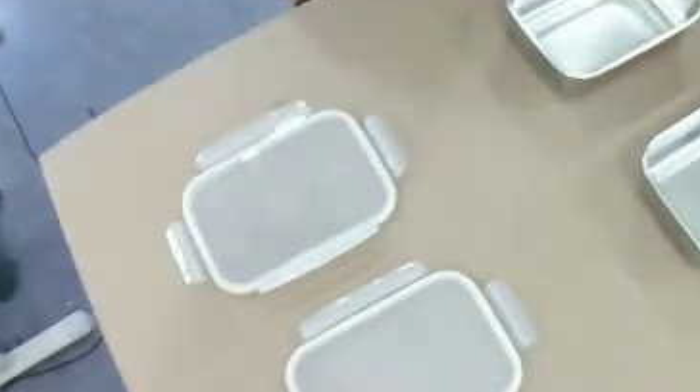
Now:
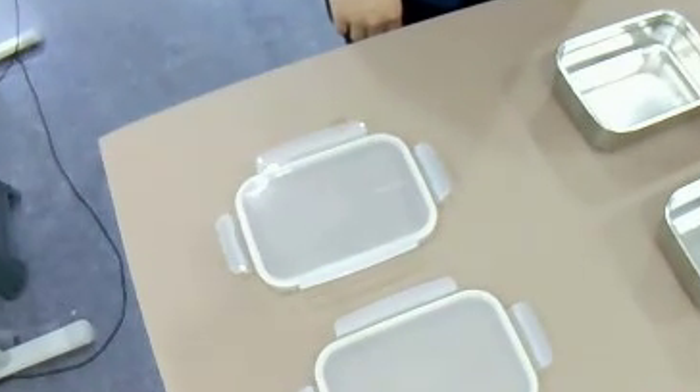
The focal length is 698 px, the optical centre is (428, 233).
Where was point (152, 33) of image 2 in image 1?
[109, 6]
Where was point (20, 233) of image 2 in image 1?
[6, 232]
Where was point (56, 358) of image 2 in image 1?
[59, 352]
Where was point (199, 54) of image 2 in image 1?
[158, 21]
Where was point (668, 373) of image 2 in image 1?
[661, 337]
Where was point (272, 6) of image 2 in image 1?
out of view
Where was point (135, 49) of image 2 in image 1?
[94, 25]
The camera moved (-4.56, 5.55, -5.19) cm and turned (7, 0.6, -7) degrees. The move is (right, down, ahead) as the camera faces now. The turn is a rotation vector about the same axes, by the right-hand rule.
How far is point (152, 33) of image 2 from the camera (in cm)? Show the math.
Match in image 1: (109, 6)
Lens distortion: too large to triangulate
Estimated depth: about 190.4 cm
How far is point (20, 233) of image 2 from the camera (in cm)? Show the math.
Match in image 1: (6, 232)
Lens distortion: too large to triangulate
Estimated depth: about 162.6 cm
